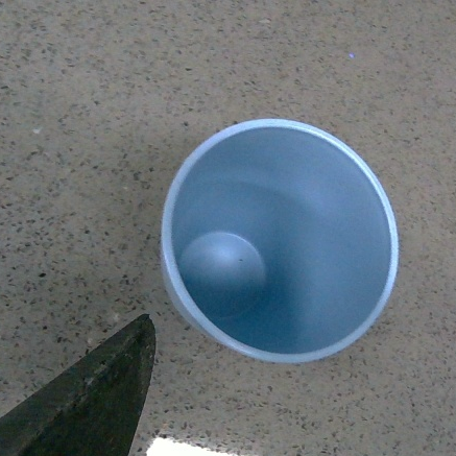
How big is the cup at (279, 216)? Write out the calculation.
Actual size ≈ 7.4 cm
Edge pixels: (279, 119), (279, 361)
Apparent size = 361 - 119 = 242 px
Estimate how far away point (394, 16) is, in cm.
31.3
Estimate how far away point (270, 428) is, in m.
0.216
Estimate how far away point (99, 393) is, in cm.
7.6
